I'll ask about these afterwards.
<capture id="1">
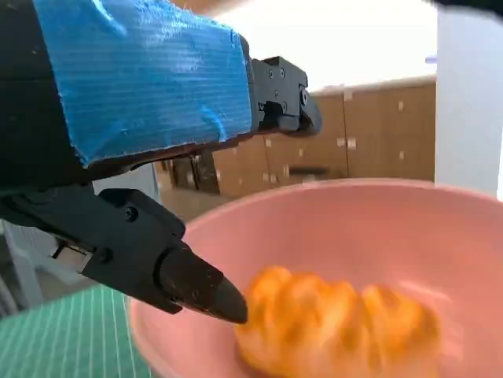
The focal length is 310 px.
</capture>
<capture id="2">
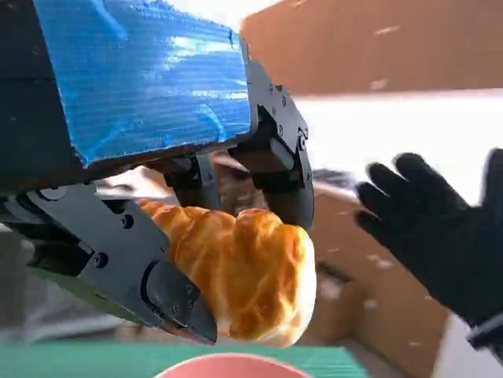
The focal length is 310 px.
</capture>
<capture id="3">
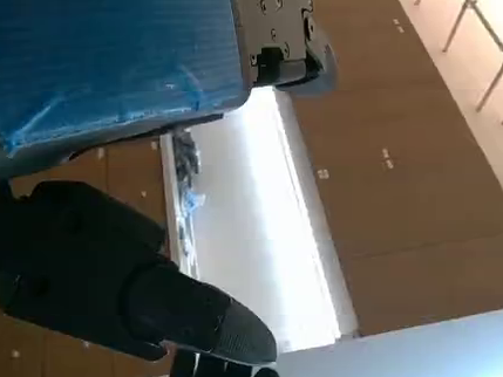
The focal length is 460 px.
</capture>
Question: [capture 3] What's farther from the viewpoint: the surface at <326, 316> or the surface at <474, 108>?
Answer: The surface at <474, 108>.

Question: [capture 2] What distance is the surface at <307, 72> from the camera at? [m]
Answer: 2.49 m.

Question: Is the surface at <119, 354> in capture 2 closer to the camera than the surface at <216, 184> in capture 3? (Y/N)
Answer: Y.

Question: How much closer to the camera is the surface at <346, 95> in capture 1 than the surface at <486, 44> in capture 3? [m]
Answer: 1.62 m.

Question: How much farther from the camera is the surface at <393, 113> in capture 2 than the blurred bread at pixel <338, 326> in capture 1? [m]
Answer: 1.85 m.

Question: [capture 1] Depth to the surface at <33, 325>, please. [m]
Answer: 0.29 m.

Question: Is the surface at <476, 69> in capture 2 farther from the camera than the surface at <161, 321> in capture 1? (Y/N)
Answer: Y.

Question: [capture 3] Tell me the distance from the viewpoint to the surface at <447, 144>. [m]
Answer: 2.32 m.

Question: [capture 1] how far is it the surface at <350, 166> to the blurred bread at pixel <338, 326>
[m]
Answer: 1.56 m.

